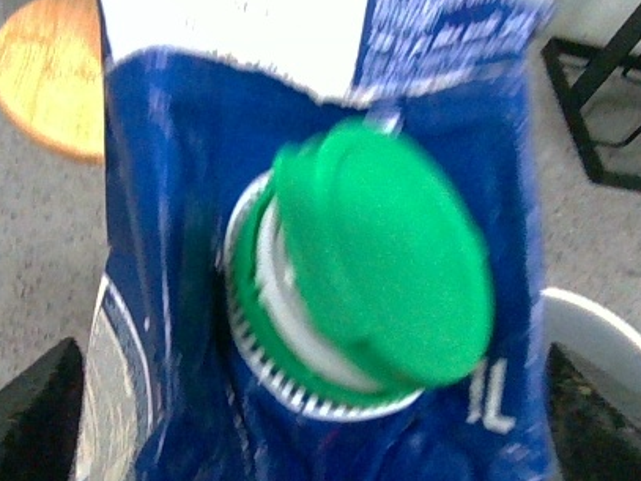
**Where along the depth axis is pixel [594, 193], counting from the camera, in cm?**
About 41.1 cm.

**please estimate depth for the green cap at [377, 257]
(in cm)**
About 6.1 cm.

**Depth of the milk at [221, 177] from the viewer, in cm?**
About 7.2 cm.

